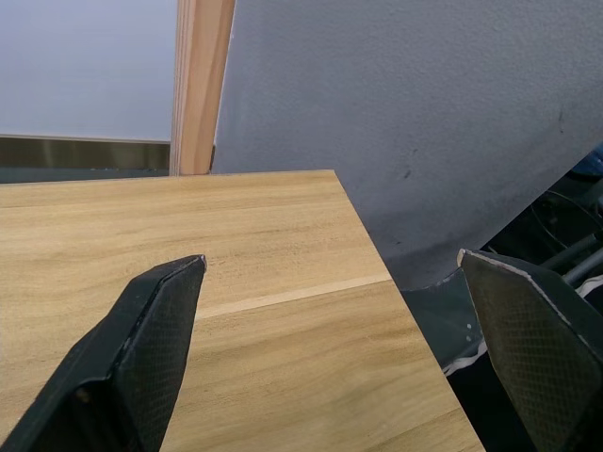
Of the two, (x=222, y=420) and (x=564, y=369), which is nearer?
(x=564, y=369)

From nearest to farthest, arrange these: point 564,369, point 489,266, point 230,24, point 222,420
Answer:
point 564,369 → point 489,266 → point 222,420 → point 230,24

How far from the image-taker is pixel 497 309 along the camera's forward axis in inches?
3.48

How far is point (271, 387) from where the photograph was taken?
0.532 feet

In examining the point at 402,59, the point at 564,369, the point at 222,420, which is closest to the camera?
the point at 564,369

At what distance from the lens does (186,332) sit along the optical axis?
89mm

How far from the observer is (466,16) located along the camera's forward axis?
0.443 m

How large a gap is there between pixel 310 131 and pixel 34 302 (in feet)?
1.377

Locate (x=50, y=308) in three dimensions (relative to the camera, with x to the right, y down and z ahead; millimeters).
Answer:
(-119, 39, 170)

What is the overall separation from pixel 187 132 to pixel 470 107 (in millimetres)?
434

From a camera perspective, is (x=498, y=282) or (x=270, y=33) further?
(x=270, y=33)

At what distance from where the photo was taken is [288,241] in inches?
9.26

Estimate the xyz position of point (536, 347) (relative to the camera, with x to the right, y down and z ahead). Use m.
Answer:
(0.046, 0.024, 0.073)

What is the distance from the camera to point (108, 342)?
63 millimetres

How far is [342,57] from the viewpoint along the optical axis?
45.2 centimetres

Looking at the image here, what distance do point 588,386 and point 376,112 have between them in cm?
51.6

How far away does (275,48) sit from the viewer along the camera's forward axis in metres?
0.416

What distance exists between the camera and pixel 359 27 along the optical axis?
0.427m

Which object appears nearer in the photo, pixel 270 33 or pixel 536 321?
pixel 536 321

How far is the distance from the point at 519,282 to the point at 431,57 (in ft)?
1.577

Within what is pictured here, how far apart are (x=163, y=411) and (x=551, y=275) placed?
0.284ft

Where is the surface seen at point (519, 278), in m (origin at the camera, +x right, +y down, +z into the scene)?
(0.047, 0.012, 0.079)

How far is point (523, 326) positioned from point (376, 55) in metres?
0.454
